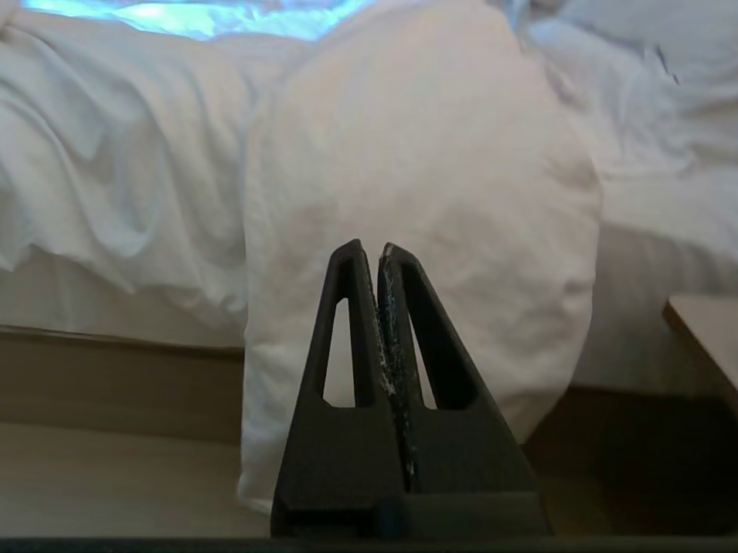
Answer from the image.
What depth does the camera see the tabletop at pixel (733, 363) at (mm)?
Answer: Maybe 452 mm.
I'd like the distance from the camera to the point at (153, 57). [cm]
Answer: Somewhere near 50.2 cm.
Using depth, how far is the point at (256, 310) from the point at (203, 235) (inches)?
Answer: Approximately 3.7 in.
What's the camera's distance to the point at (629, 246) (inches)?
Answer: Estimated at 22.2 in.
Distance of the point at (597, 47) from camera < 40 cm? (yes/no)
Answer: No.
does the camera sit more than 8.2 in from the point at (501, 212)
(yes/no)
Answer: Yes.
